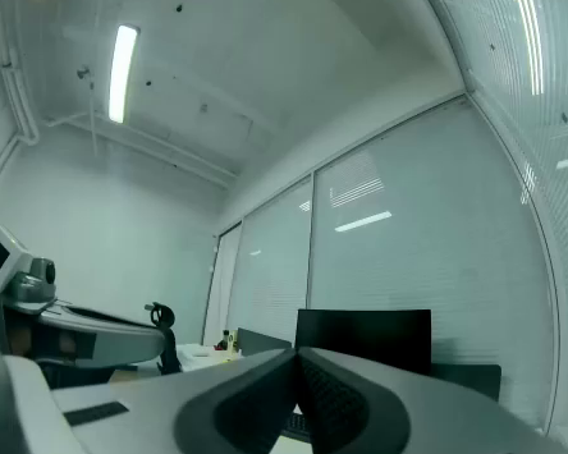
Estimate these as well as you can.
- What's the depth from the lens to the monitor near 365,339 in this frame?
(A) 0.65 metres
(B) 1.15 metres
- (A) 0.65 metres
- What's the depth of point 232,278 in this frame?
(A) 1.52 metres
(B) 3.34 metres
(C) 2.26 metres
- (C) 2.26 metres
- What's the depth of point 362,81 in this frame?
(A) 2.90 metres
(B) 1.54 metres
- (B) 1.54 metres
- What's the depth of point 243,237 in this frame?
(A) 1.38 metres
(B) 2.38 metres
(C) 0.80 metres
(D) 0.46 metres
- (B) 2.38 metres
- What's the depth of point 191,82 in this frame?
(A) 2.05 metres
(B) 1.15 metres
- (A) 2.05 metres
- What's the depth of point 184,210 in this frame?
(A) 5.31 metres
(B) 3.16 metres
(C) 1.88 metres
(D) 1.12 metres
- (B) 3.16 metres
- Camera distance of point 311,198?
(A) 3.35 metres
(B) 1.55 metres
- (B) 1.55 metres
